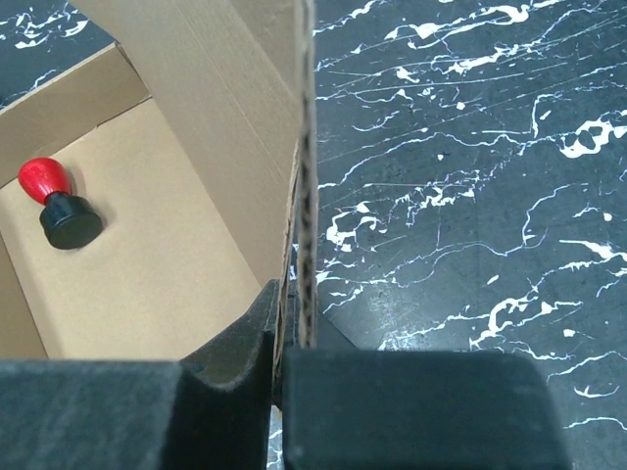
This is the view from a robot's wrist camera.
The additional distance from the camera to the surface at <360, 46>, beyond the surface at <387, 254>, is 5.4 cm.
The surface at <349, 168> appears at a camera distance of 34.2 cm.
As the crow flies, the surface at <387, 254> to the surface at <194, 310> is 15.3 cm.
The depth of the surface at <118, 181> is 36.1 cm.
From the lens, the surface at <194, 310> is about 32.3 cm away.
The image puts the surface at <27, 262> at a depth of 35.1 cm.
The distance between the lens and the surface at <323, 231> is 33.0 cm.
